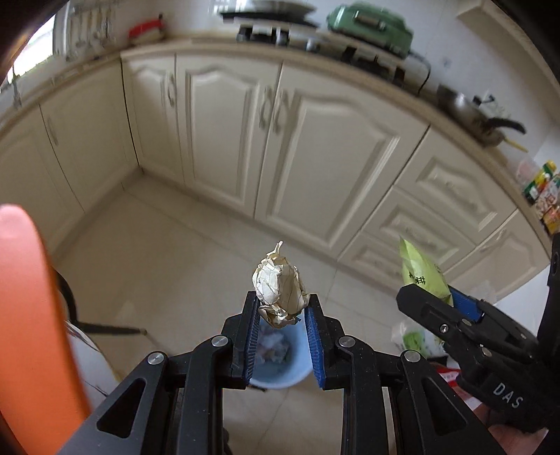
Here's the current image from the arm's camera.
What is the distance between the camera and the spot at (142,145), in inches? 34 in.
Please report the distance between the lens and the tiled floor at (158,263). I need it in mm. 808 mm.
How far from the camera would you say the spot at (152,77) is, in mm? 545 mm.
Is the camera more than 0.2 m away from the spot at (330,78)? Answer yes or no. Yes.
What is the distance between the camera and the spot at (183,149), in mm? 793 mm.
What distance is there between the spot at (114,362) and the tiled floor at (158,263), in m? 0.45 m.
